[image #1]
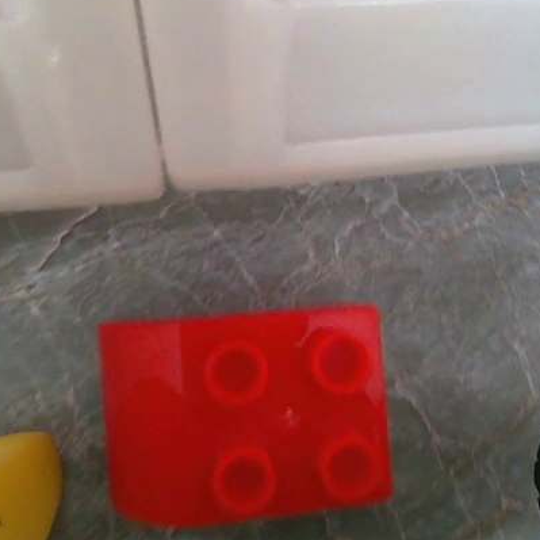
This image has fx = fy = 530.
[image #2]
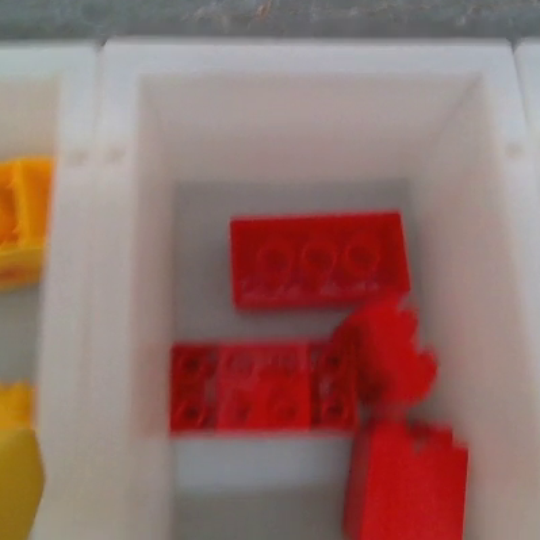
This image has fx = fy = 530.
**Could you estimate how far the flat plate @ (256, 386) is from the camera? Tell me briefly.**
The flat plate @ (256, 386) sits about 7.1 inches away.

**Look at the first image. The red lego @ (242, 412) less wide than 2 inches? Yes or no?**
Yes

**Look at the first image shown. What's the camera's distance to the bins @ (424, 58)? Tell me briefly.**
2.5 inches from the camera.

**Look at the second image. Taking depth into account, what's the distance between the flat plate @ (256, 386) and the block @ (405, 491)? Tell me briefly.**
Estimated: 2.3 inches.

